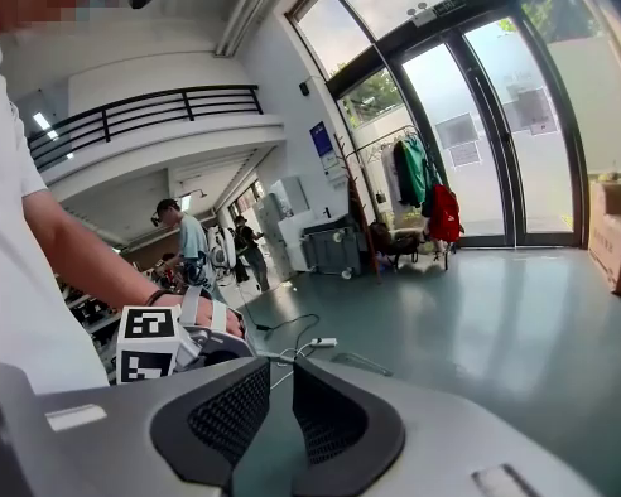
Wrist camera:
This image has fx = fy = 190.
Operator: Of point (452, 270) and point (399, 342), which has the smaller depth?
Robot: The nearer one is point (399, 342).
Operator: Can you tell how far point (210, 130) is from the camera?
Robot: Roughly 2.25 m.
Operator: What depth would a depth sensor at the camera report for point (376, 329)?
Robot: Looks like 1.36 m.
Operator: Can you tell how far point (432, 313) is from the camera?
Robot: The camera is 1.31 m from point (432, 313).
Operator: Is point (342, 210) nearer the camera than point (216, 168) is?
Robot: Yes
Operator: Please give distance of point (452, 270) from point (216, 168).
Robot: The distance is about 4.28 m.
